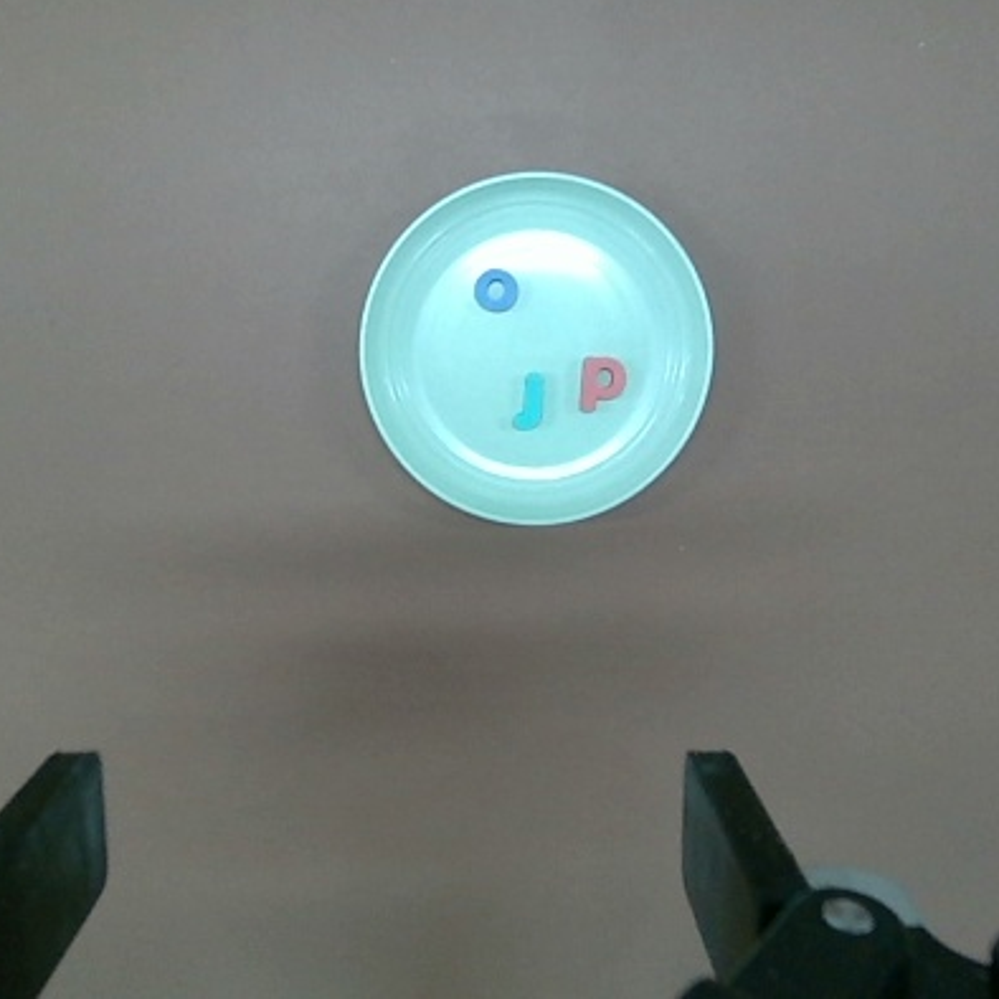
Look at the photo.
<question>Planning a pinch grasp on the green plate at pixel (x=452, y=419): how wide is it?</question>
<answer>Roughly 19.7 cm.</answer>
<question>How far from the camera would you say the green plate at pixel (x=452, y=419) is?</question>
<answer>Around 57.3 cm.</answer>
